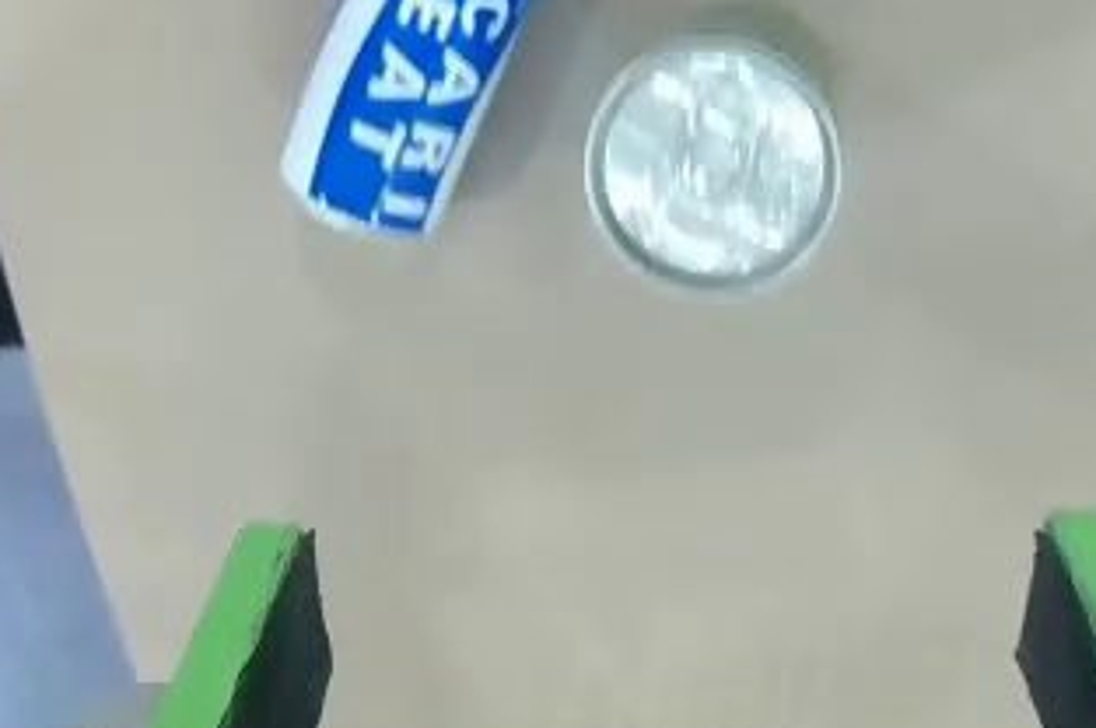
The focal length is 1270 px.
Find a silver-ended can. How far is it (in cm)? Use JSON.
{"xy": [712, 155], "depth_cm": 25.5}
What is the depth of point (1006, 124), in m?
0.367
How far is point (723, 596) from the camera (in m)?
0.414
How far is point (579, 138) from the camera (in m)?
0.392
